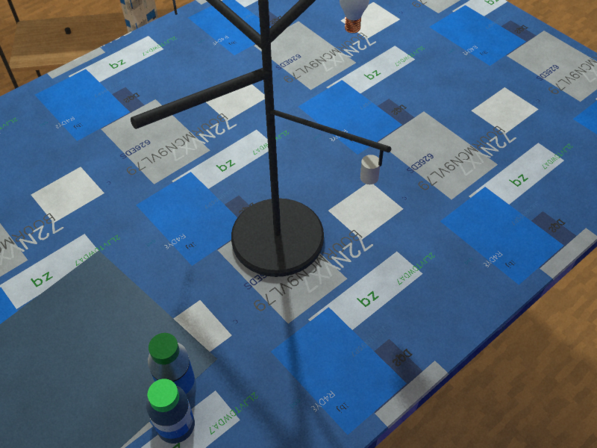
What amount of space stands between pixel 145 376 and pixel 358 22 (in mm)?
460

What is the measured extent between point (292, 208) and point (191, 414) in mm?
309

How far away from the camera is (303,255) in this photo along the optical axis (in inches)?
34.91

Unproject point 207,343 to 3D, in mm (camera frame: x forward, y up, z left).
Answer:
(830, -142, 108)

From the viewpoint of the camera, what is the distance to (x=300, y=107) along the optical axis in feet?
3.504

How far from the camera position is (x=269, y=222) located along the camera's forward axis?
919mm

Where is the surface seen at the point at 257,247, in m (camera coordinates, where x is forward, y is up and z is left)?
(0.895, -0.030, 0.053)

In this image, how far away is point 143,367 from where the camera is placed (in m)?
0.811

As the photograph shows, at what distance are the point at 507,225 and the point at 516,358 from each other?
0.992 metres

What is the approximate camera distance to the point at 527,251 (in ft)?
2.965

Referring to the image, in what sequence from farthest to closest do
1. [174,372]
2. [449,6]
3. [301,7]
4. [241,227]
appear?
[449,6] → [241,227] → [174,372] → [301,7]

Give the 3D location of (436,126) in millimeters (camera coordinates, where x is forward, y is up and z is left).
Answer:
(1041, 145, -206)

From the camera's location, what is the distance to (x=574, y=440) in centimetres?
168.1

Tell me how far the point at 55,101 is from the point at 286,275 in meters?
0.486

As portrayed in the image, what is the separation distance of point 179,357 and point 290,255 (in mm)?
219

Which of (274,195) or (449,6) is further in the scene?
(449,6)

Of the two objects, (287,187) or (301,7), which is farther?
(287,187)

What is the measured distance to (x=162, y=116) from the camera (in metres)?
0.629

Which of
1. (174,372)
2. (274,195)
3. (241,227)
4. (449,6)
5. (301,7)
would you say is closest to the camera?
(301,7)

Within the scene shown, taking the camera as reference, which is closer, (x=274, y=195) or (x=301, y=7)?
(x=301, y=7)

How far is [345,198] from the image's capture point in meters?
0.960

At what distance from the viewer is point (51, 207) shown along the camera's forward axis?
957 millimetres

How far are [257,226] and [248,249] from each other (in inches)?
1.47
